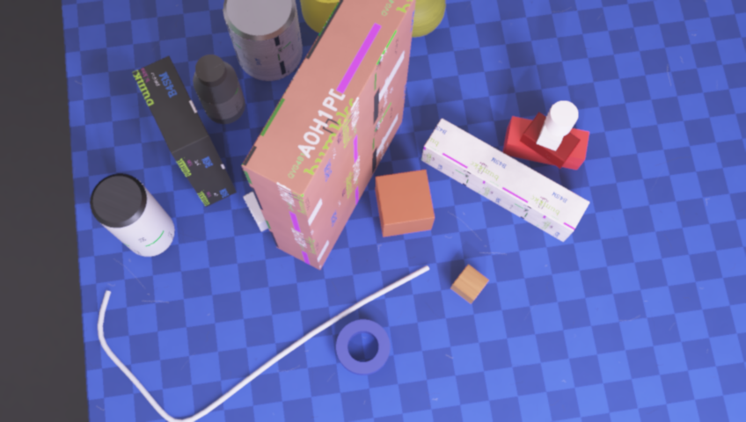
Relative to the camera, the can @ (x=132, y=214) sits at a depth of eight hundred twenty-nine millimetres.
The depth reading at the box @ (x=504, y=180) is nine hundred thirty millimetres.
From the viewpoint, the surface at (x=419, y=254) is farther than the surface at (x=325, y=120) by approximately two hundred sixty-six millimetres.
